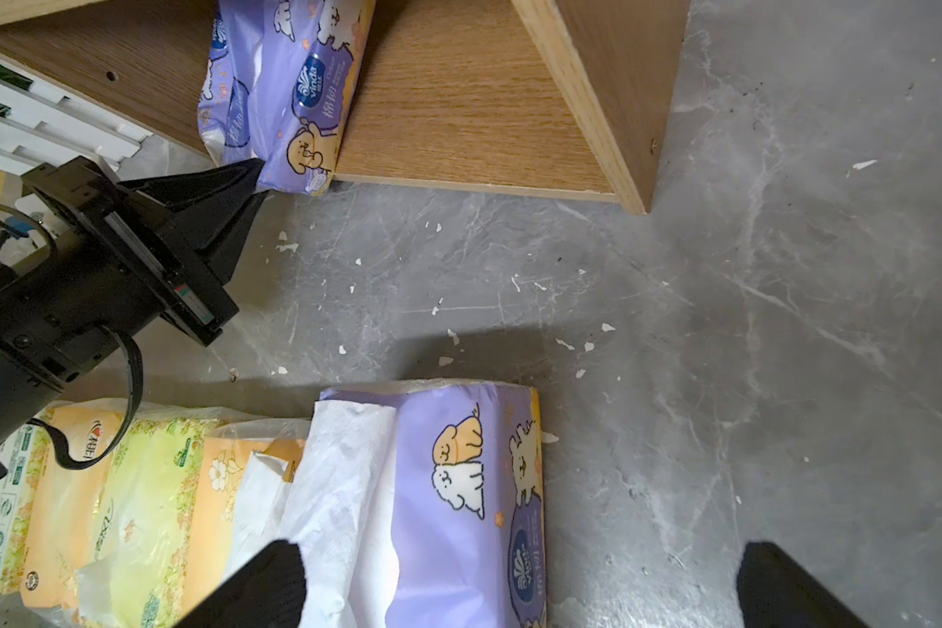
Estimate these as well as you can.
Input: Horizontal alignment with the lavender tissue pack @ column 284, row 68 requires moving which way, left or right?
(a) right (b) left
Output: b
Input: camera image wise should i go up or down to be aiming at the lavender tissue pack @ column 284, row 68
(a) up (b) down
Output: a
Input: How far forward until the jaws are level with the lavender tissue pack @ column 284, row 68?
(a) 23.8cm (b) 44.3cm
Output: a
